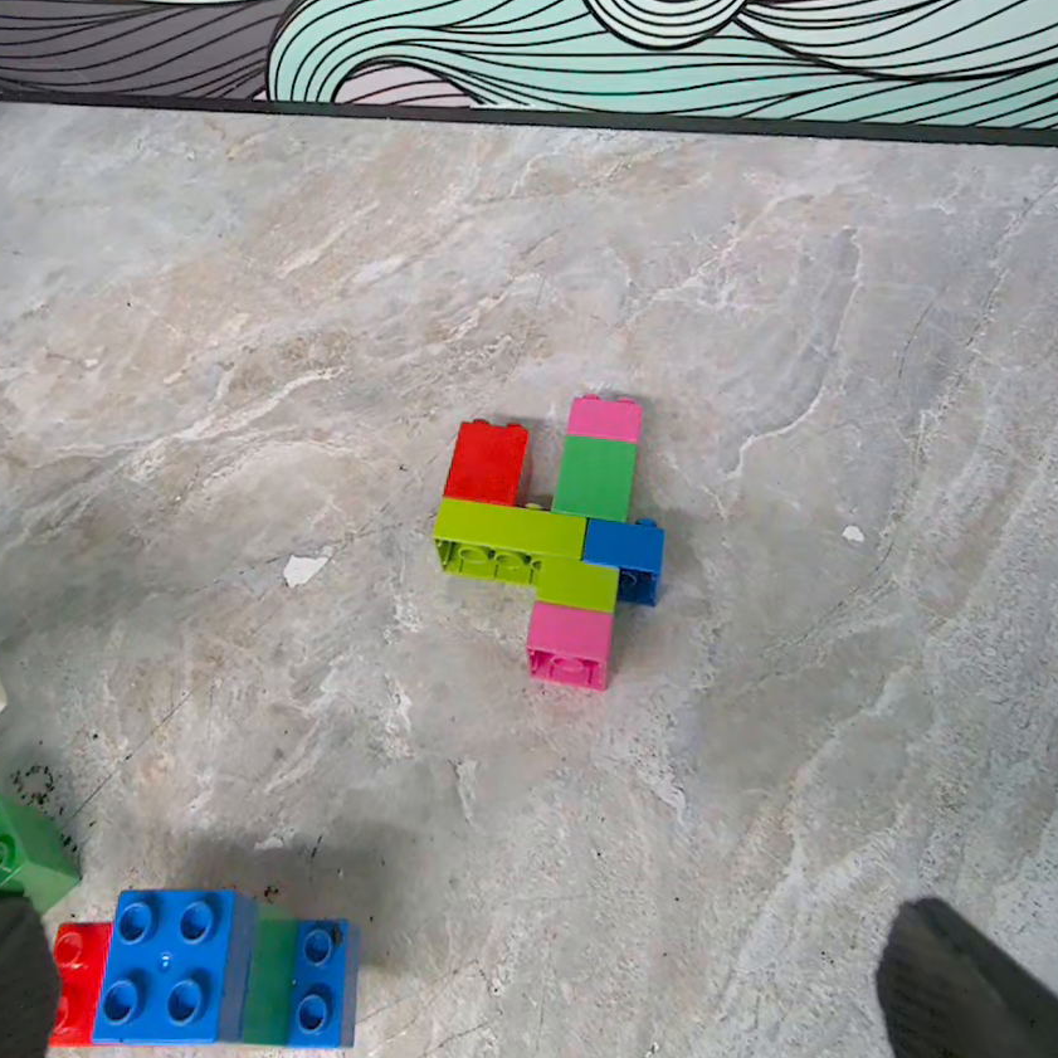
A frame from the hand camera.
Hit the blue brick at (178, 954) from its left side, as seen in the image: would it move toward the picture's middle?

yes

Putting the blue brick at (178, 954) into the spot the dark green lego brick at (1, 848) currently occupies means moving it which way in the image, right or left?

left

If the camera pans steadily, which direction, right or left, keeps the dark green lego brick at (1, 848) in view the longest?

left

